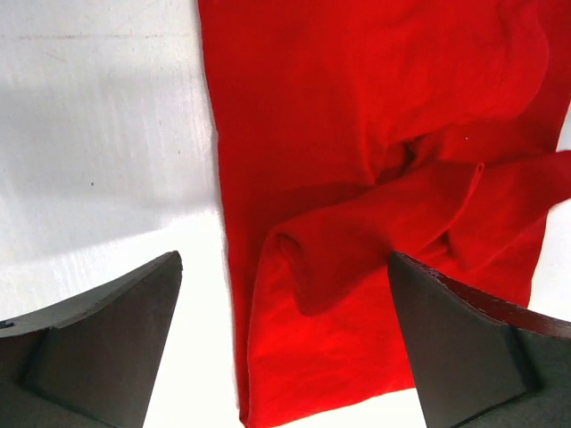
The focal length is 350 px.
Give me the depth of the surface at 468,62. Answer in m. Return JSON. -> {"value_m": 0.166}
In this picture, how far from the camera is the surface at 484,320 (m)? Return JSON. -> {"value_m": 0.078}
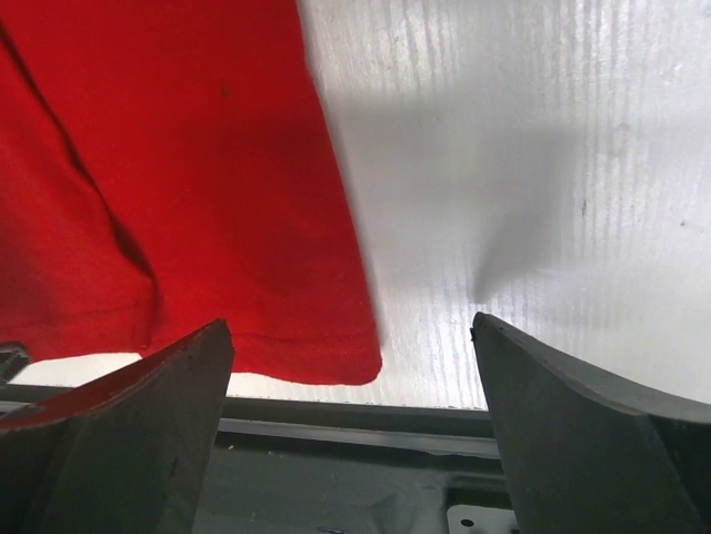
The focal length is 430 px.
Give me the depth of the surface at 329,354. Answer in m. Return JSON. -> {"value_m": 0.178}
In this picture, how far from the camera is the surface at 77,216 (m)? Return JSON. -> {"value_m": 0.172}
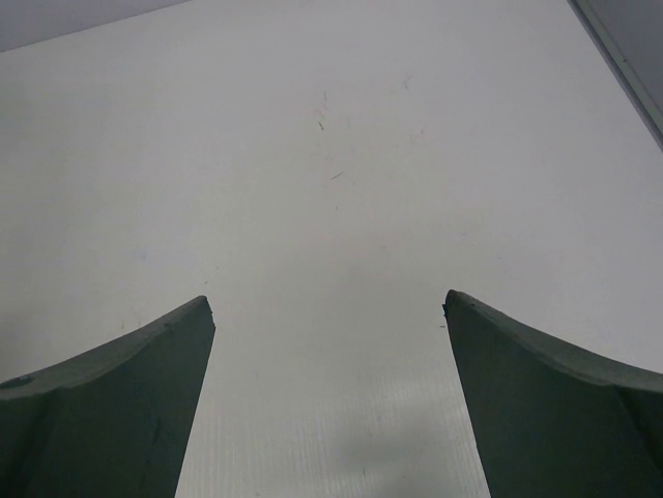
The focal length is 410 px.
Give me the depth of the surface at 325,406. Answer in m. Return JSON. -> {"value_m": 0.305}
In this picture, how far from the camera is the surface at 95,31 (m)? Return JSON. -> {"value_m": 0.568}
